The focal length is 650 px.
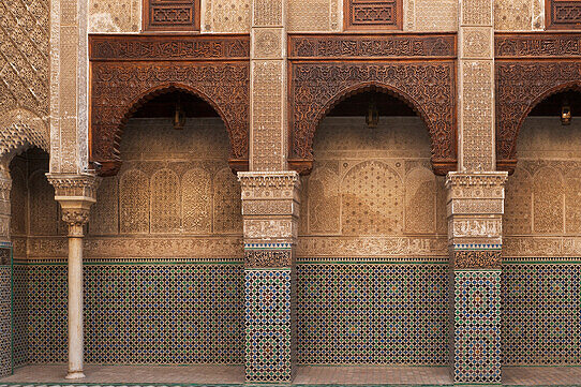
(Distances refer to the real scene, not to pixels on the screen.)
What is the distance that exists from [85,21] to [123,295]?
3.16 m

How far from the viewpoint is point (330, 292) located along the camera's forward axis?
25.8 feet

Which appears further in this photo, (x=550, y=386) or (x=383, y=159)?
(x=383, y=159)

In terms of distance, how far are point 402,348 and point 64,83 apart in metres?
4.81

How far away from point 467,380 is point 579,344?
1.85m

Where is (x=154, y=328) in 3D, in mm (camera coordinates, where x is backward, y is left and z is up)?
(-8132, 1645, -1677)

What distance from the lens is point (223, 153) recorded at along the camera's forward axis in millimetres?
8394

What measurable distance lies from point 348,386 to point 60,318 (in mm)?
3871

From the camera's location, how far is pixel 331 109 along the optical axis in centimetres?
797

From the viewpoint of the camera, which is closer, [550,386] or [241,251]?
[550,386]

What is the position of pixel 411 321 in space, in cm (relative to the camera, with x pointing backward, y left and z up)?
(-768, -146, -155)

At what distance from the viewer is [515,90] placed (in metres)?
6.90

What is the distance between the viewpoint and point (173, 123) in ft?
27.8

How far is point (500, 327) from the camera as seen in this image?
6664mm

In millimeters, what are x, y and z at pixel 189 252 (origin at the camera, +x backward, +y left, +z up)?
(-8247, 1230, -751)

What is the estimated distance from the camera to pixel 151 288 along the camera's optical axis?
8221 millimetres

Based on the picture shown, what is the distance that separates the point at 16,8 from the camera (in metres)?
7.65

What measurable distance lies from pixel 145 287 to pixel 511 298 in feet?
14.7

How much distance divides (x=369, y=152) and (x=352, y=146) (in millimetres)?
226

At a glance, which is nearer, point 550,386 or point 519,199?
point 550,386

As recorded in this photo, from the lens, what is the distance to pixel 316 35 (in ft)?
23.8
